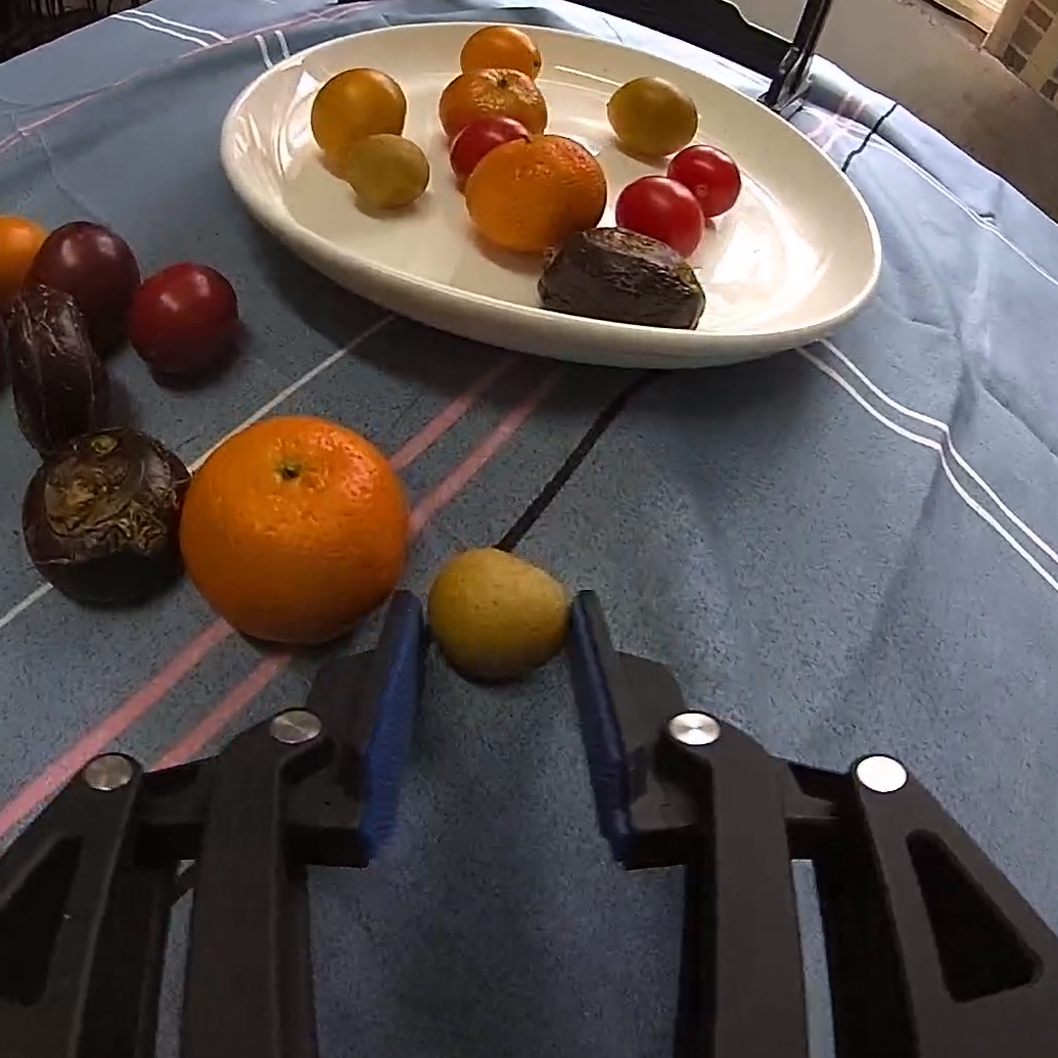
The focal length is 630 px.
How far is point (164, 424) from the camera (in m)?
0.15
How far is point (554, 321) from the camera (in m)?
0.14
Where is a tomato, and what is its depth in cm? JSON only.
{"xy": [659, 209], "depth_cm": 18.9}
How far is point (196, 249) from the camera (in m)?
0.19
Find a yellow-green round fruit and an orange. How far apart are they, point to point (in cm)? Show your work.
Yellow-green round fruit: pixel (495, 614), depth ≈ 11.2 cm
Orange: pixel (296, 509), depth ≈ 10.2 cm
Offset in the image plane ≈ 3.9 cm
Depth offset = 11.2 - 10.2 = 1.0 cm
Distance = √(offset in the image plane² + depth offset²) = √(3.9² + 1.0²) = 4.0 cm
